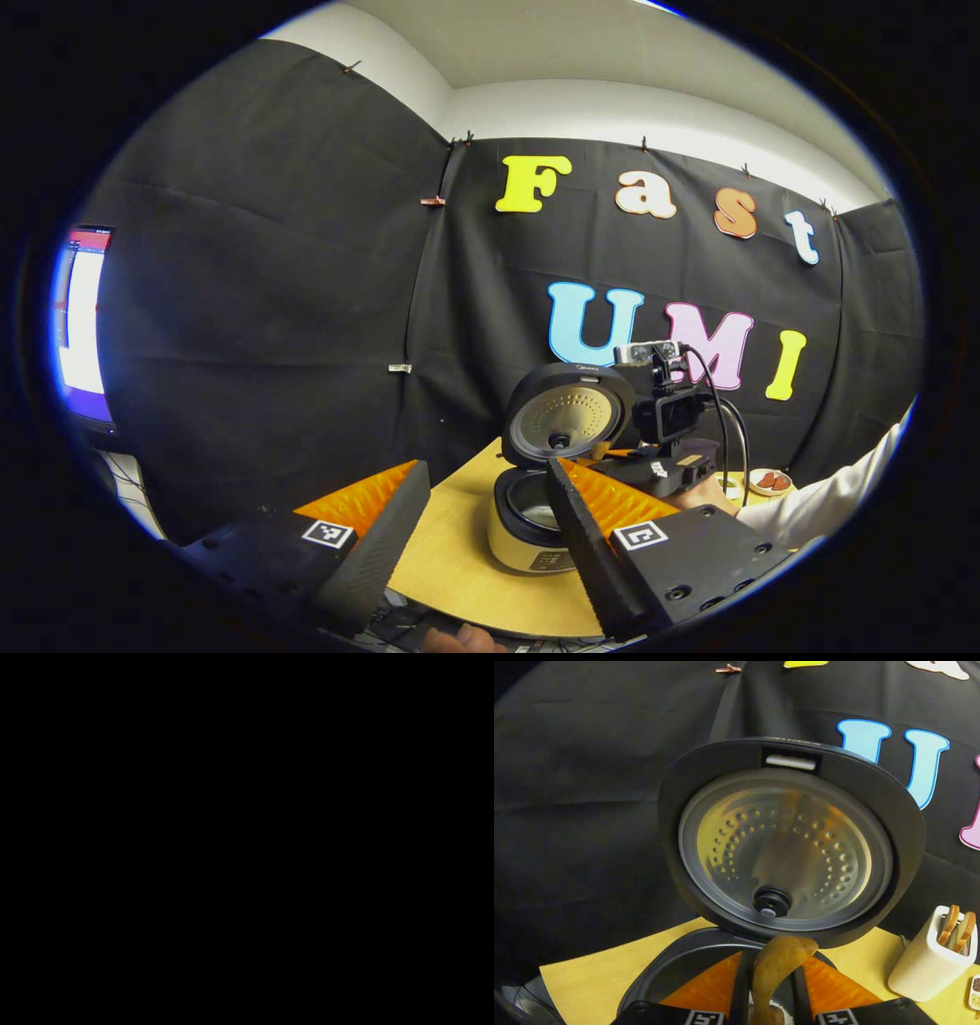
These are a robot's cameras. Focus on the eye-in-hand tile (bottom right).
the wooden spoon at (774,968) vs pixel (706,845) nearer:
wooden spoon at (774,968)
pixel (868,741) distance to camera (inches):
20.1
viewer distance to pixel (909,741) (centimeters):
42.9
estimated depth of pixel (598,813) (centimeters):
72.7
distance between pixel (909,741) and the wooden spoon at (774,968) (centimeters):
68.7
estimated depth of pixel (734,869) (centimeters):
19.5
